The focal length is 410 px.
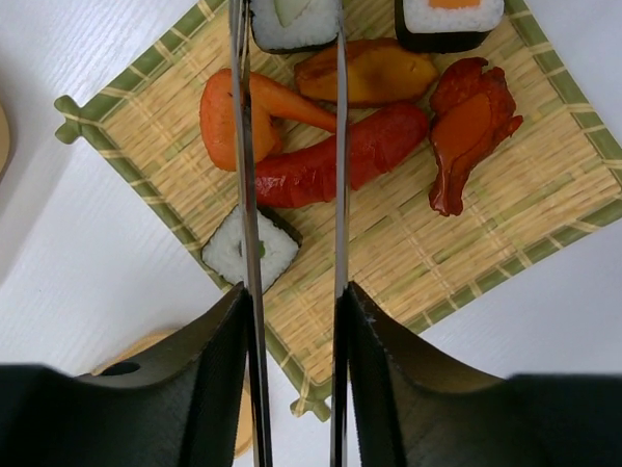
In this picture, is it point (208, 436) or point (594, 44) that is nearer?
point (208, 436)

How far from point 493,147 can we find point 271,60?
0.12 m

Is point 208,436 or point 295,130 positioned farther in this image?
point 295,130

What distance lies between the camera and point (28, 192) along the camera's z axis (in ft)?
0.81

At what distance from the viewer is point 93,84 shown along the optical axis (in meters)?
0.22

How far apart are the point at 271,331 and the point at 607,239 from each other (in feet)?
0.63

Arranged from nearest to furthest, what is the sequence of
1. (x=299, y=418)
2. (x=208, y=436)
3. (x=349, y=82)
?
(x=208, y=436)
(x=349, y=82)
(x=299, y=418)

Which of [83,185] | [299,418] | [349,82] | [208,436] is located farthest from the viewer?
[299,418]

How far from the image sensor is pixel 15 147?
23.8 cm

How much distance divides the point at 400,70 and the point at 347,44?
28 millimetres

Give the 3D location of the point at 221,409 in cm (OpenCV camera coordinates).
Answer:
(-2.0, 3.9, 9.0)

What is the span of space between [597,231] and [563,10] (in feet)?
0.37

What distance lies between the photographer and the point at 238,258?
21.2 cm

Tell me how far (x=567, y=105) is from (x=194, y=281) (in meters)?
0.22

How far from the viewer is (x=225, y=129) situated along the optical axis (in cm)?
19.6

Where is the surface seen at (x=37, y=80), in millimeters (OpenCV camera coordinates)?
(-155, -87, 227)

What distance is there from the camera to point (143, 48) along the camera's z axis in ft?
0.71

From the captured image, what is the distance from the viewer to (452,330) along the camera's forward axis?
240 millimetres

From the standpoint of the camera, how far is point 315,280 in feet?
0.77

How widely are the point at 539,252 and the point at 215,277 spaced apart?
0.18 metres

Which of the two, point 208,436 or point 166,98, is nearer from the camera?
point 208,436

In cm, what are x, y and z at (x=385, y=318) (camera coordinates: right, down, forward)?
(2.0, 2.3, 10.8)

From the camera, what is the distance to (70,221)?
0.811ft
